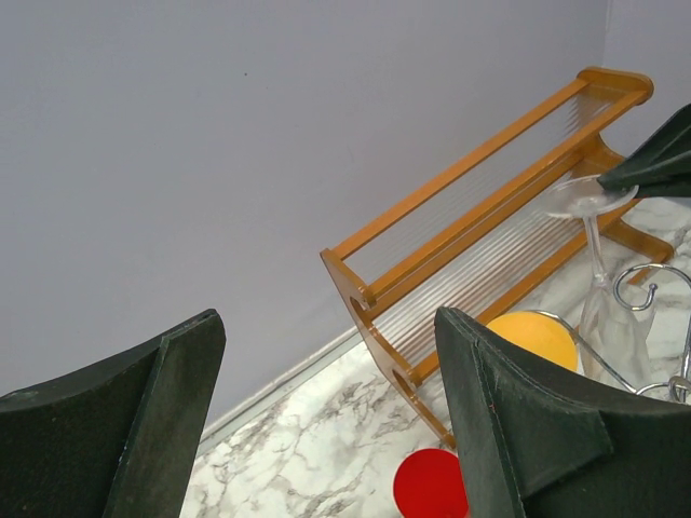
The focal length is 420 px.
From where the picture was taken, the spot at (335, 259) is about 51.0cm away.
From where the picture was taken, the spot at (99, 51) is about 42.1cm away.
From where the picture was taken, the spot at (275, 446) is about 70.6cm away.
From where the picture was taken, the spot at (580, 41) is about 74.5cm away.
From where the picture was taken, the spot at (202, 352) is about 12.6cm away.
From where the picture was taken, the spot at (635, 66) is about 75.2cm away.
